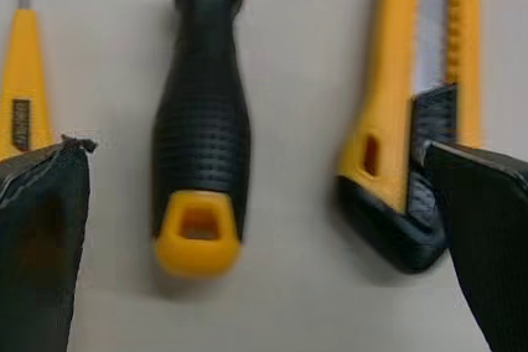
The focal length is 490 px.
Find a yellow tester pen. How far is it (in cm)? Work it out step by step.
Pixel: (423, 98)
Edges: (372, 47), (478, 70)
Apparent size = sqrt((478 - 372)^2 + (70 - 47)^2) = 108 px
Actual size ≈ 3.0 cm
Distance = focal length * actual size / apparent size = 490 * 3.0 / 108 = 13.6 cm
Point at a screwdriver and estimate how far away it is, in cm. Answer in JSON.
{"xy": [202, 124], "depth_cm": 12.1}
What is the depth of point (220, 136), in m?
0.121
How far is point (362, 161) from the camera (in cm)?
12.9
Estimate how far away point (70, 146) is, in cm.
9.0
